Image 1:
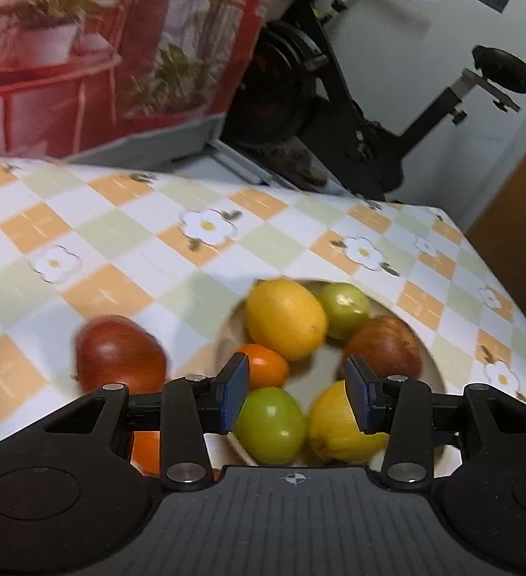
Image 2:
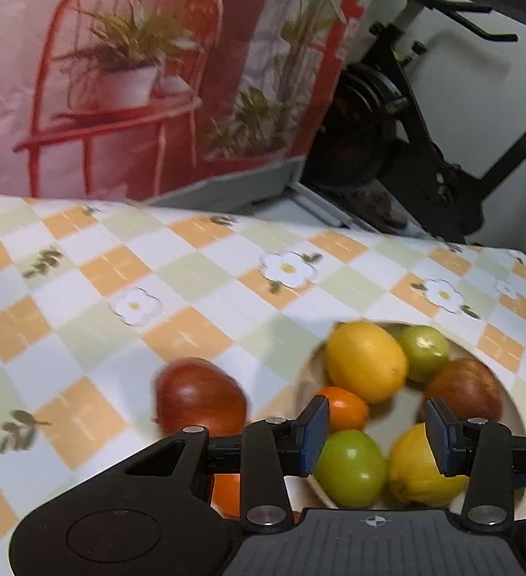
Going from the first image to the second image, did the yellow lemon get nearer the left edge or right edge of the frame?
right edge
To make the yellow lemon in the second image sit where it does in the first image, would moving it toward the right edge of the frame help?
no
